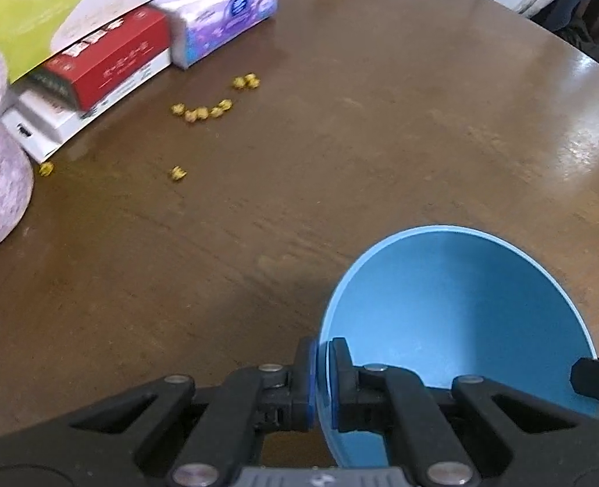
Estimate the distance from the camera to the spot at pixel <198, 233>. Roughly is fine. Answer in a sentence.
The range from the camera to the spot at pixel <198, 233> is 30 centimetres.
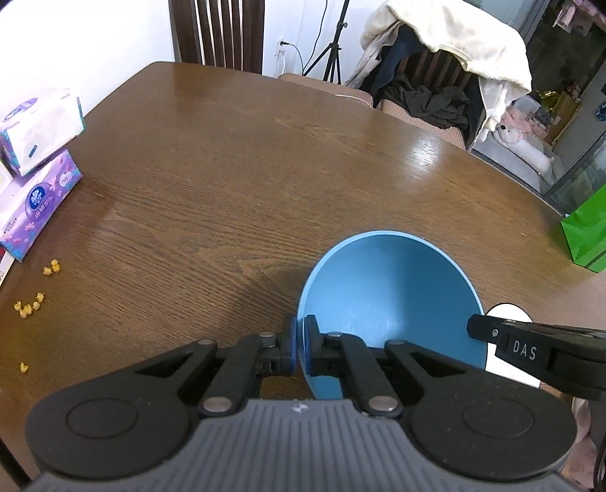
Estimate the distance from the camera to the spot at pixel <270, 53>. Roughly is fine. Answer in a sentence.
The range from the camera to the spot at pixel <270, 53> is 104 centimetres.
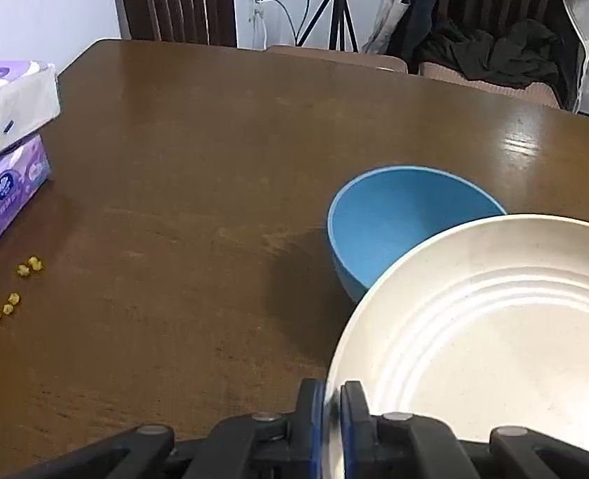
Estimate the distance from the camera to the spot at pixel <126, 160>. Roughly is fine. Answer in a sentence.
The range from the camera to the spot at pixel <126, 160> is 54 centimetres.
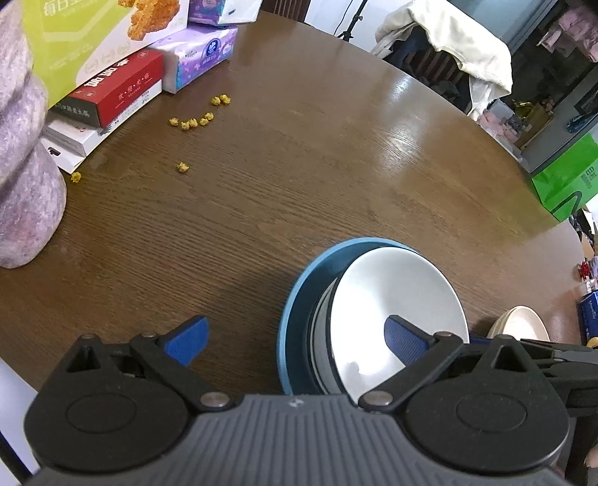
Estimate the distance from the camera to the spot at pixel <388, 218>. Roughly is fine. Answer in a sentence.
The range from the camera to the spot at pixel <388, 218> is 30 centimetres.
